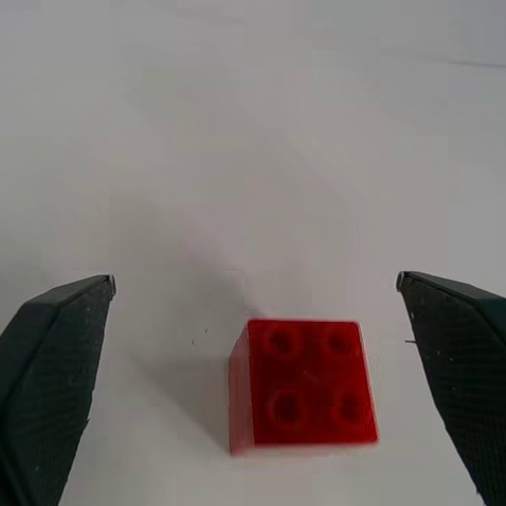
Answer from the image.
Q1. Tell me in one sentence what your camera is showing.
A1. A red block with round studs on its top sits on a plain whitish surface, with a dark gripper finger on either side of the view.

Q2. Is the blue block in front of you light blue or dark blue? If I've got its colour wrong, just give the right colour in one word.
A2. Red

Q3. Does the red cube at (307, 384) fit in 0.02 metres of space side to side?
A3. No

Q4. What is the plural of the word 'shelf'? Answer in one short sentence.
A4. The plural of 'shelf' is 'shelves'.

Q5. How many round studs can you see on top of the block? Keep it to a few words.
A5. Four round studs.

